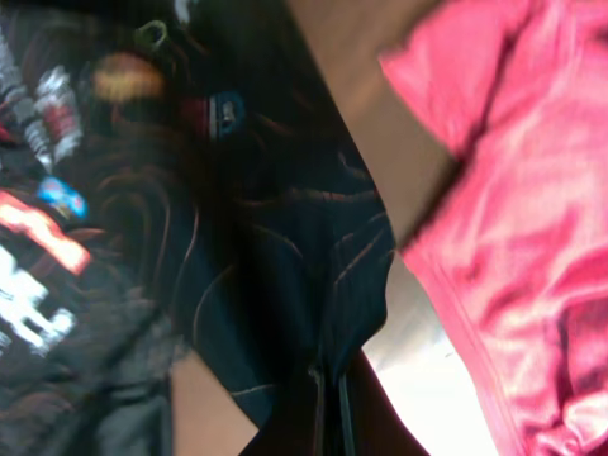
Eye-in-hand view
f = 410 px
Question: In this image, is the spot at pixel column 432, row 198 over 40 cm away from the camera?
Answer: nope

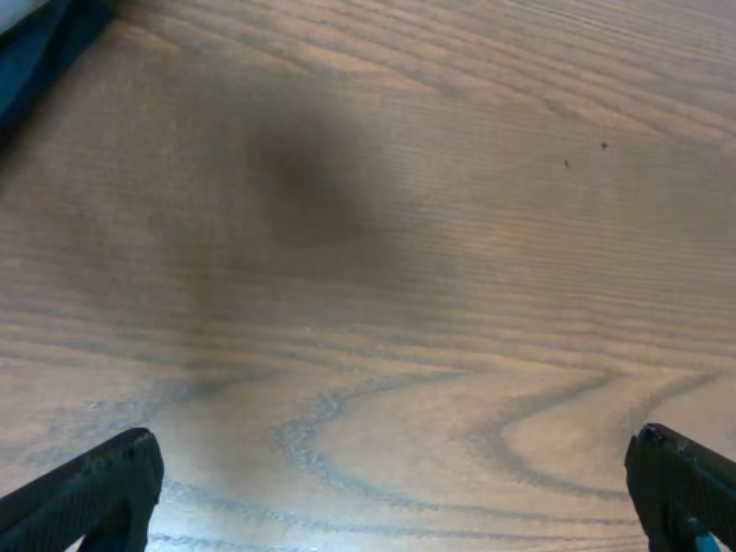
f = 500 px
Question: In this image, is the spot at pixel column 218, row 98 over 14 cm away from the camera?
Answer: yep

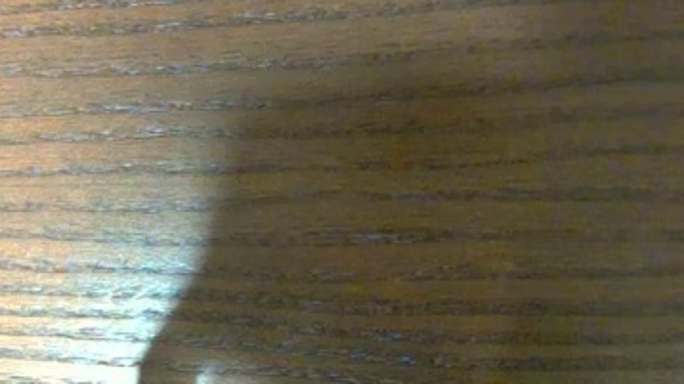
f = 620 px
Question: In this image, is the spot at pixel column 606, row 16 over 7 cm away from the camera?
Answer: yep

